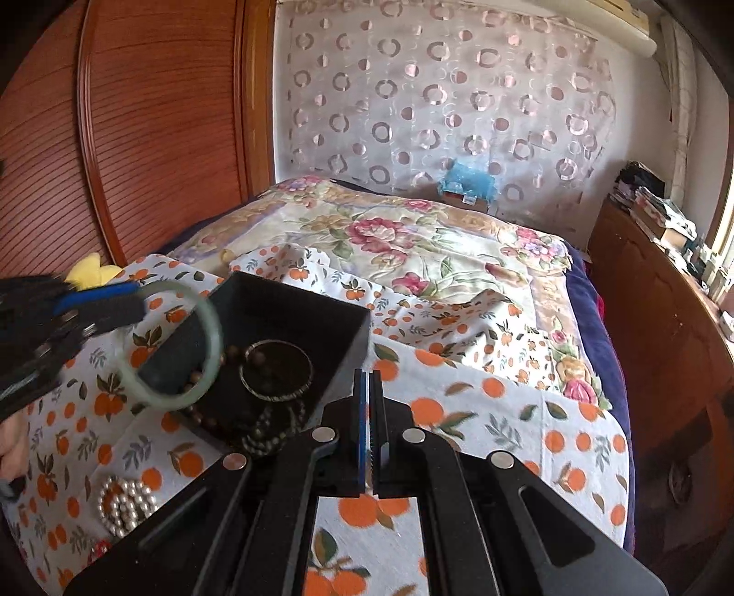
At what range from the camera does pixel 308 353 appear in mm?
224

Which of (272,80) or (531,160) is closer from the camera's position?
(531,160)

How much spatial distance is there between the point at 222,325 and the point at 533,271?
1013 mm

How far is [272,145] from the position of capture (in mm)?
1916

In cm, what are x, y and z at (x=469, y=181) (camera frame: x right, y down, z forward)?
(68.2, -83.6, 163.1)

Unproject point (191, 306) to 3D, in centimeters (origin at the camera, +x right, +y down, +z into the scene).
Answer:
(-19.3, -0.3, 27.2)

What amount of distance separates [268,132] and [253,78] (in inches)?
19.67

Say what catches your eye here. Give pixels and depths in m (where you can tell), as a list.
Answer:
- pearl bracelet [126,504]
- orange-print cloth [505,411]: 0.199 m
- dark metal bangle [274,367]

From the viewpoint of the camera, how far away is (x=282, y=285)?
0.703 feet

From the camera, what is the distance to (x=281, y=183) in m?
1.279

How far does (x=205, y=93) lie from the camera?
71.5 cm

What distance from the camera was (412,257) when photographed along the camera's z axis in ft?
2.920

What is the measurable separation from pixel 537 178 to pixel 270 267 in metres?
1.736

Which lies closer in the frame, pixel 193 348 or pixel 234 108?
pixel 193 348

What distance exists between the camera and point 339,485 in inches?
2.57

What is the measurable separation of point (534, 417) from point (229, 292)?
0.917ft

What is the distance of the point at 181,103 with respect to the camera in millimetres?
643

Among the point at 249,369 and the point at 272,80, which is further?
the point at 272,80
